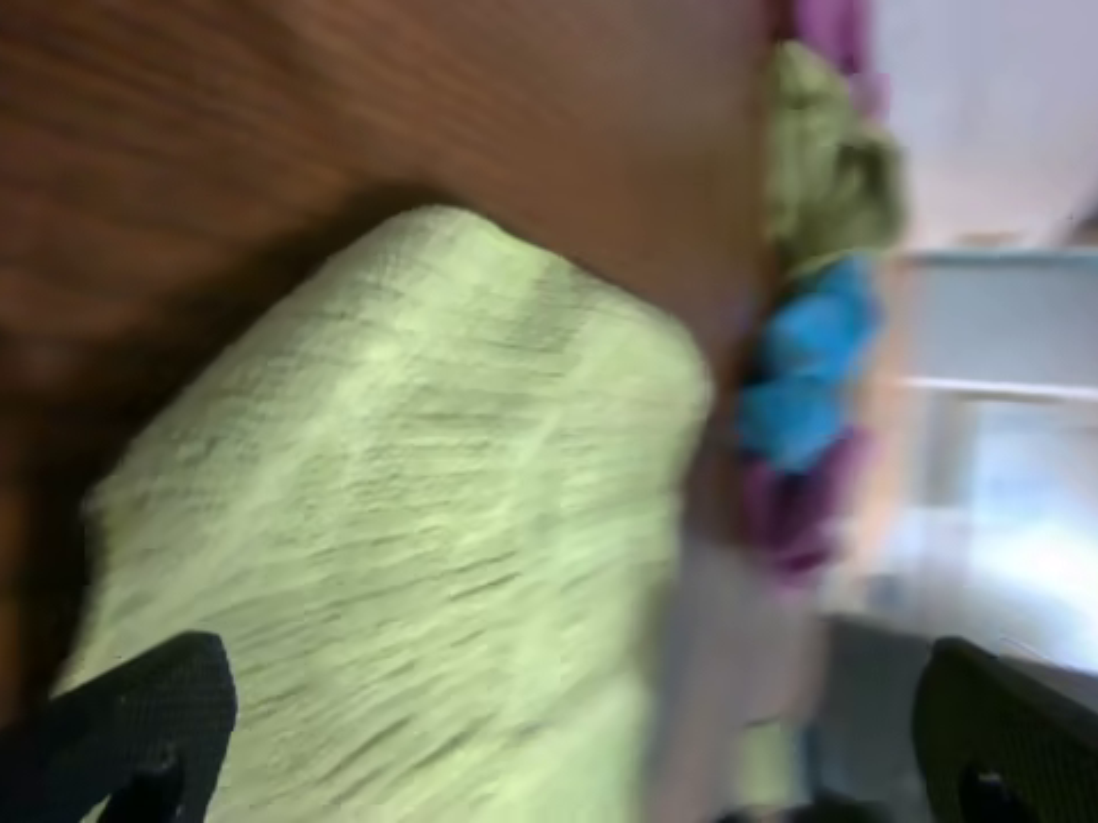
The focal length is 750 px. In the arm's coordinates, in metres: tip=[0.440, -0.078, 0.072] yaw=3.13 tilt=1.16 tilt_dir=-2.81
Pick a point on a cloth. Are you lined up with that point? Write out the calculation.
Cloth: pixel (401, 478)
Spot straight below the gripper: (174, 584)
Error right in the picture ~ 0.069 m
Error up in the picture ~ 0.004 m
Picture right, in the arm's axes = (cos(yaw), sin(yaw)) = (cos(3.13), sin(3.13)) = (-1.000, 0.012)
Picture up, in the arm's axes = (-sin(yaw), cos(yaw)) = (-0.012, -1.000)
Move = error right * picture right + error up * picture up = 0.069 * (-1.000, 0.012) + 0.004 * (-0.012, -1.000) = (-0.069, -0.003) m
Target = tip + move = (0.440, -0.078) + (-0.069, -0.003) = (0.371, -0.081) m
Length of the move = sqrt((-0.069)**2 + (-0.003)**2) = 0.069 m
Lined up (within 0.02 m)? 0.069 >= 0.02, so no
